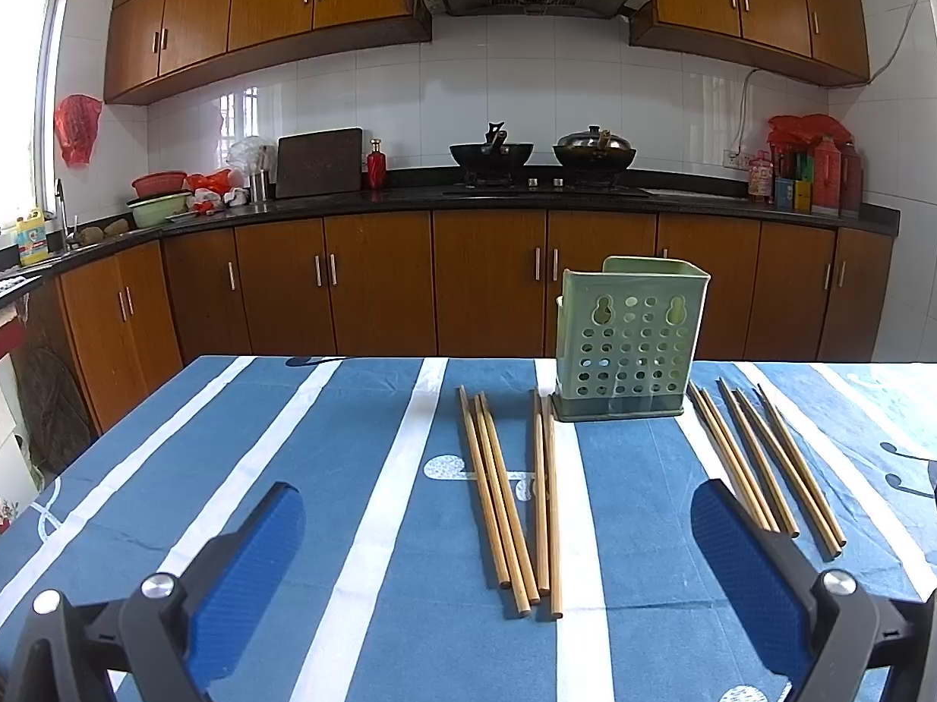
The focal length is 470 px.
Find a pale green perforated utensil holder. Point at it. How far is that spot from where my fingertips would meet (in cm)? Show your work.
Where the fingertips would meet: at (499, 479), depth ≈ 13.1 cm
Pale green perforated utensil holder: at (628, 338), depth ≈ 39.8 cm
Forward = object depth - fingertip depth = 39.8 - 13.1 = 26.7 cm
Right of the fingertips ≈ 11.2 cm
Down from the fingertips ≈ -5.1 cm
Distance = sqrt(forward^2 + right^2 + down^2) = sqrt(26.7^2 + 11.2^2 + (-5.1)^2) = 29.4 cm
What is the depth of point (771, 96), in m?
1.725
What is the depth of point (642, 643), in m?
0.207
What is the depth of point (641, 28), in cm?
151.3
